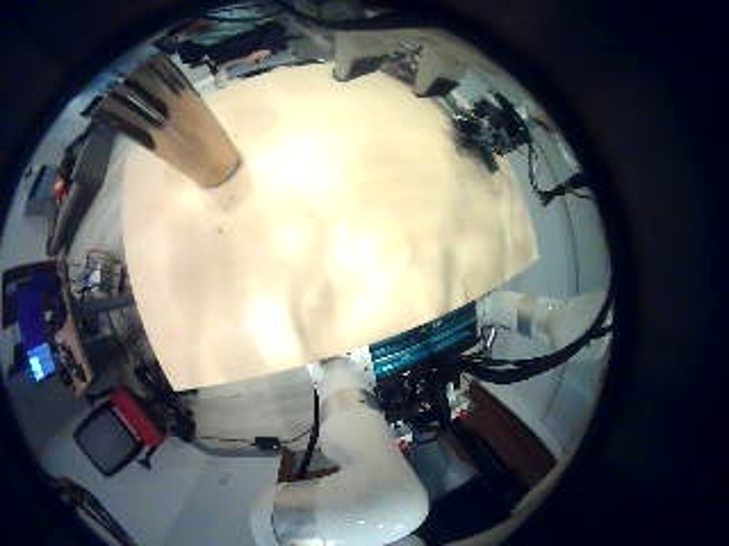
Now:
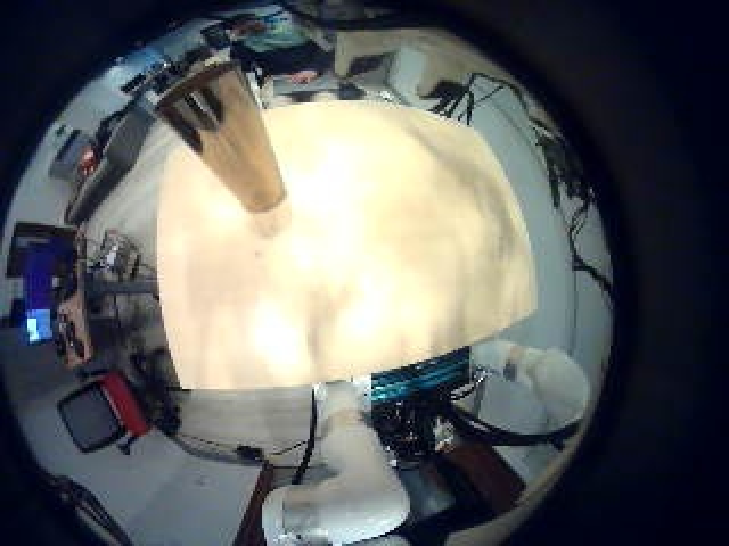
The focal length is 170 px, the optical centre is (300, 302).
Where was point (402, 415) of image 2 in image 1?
[410, 385]
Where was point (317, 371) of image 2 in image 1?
[307, 349]
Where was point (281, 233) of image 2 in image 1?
[242, 202]
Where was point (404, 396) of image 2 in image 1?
[410, 366]
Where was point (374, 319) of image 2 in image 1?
[362, 281]
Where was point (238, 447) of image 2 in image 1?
[255, 439]
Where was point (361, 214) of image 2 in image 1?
[328, 168]
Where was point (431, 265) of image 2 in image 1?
[418, 213]
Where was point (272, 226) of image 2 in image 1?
[231, 198]
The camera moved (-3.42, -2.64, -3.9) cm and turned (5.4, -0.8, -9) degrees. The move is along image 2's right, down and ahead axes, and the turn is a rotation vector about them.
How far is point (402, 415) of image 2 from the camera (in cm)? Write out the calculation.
In image 1: (410, 385)
Lens distortion: too large to triangulate
Depth ≈ 38.8 cm
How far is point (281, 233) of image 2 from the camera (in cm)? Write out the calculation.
In image 1: (242, 202)
Lens distortion: too large to triangulate
Depth ≈ 33.6 cm
